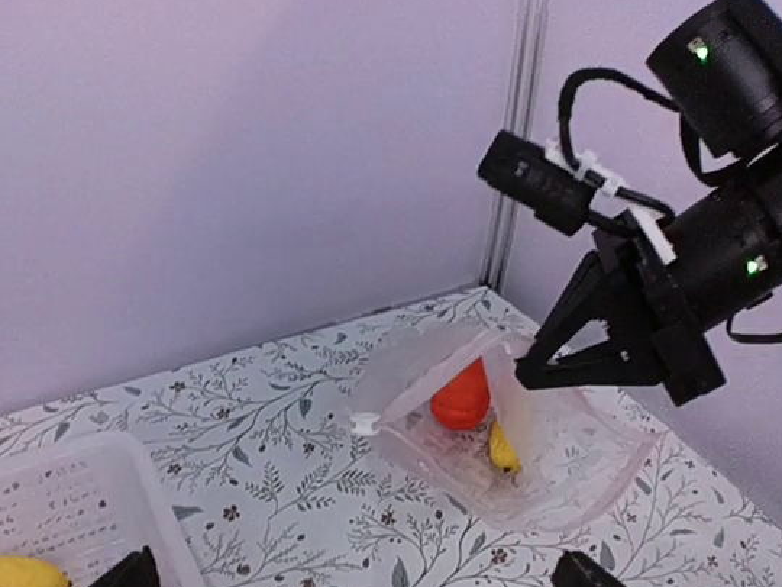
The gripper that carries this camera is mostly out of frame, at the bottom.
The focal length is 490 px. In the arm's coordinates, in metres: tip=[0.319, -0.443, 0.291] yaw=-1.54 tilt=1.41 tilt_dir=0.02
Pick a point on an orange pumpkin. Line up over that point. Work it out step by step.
Orange pumpkin: at (461, 405)
Going straight down, the gripper lands: below the image
Gap right in the image ≈ 0.120 m
Gap up in the image ≈ 0.312 m
Image right, in the arm's axes = (cos(yaw), sin(yaw)) = (cos(-1.54), sin(-1.54)) = (0.031, -1.000)
Image up, in the arm's axes = (-sin(yaw), cos(yaw)) = (1.000, 0.031)
Move = gap right · image right + gap up · image up = 0.120 · (0.031, -1.000) + 0.312 · (1.000, 0.031) = (0.316, -0.110) m
New position = tip + move = (0.319, -0.443) + (0.316, -0.110) = (0.635, -0.553) m
Length of the move = √(0.316² + (-0.110)²) = 0.335 m
Lined up to begin with (within 0.02 m)? 0.335 ≥ 0.02, so no
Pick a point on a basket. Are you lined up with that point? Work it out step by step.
Basket: at (77, 503)
Going straight down, the gripper lands: below the image
Gap right in the image ≈ -0.219 m
Gap up in the image ≈ 0.161 m
Image right, in the arm's axes = (cos(yaw), sin(yaw)) = (cos(-1.54), sin(-1.54)) = (0.031, -1.000)
Image up, in the arm's axes = (-sin(yaw), cos(yaw)) = (1.000, 0.031)
Move = gap right · image right + gap up · image up = -0.219 · (0.031, -1.000) + 0.161 · (1.000, 0.031) = (0.154, 0.224) m
New position = tip + move = (0.319, -0.443) + (0.154, 0.224) = (0.473, -0.219) m
Length of the move = √(0.154² + 0.224²) = 0.272 m
Lined up (within 0.02 m)? 0.272 ≥ 0.02, so no
